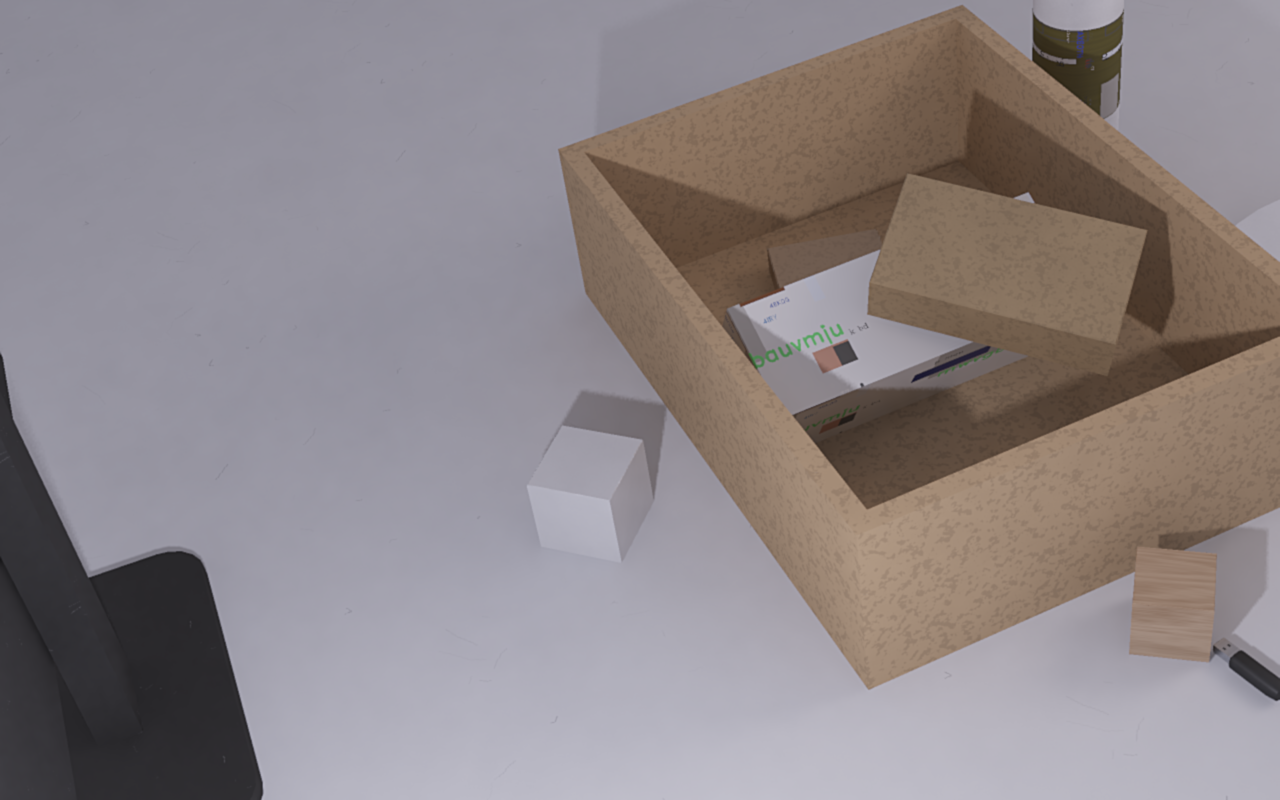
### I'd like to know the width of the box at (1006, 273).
9 centimetres.

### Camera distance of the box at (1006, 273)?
108 centimetres.

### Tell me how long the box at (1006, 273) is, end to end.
14 centimetres.

